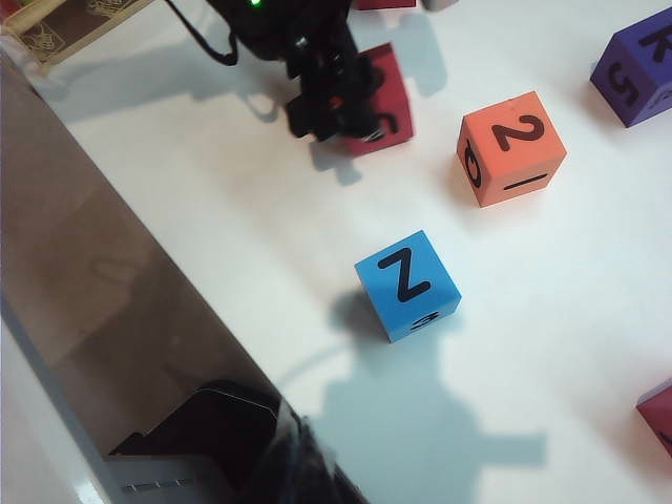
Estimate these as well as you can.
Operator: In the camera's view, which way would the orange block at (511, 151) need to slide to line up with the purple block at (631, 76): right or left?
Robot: right
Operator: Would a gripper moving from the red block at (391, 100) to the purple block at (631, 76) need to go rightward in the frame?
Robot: yes
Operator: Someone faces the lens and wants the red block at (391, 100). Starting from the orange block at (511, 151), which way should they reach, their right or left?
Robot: right
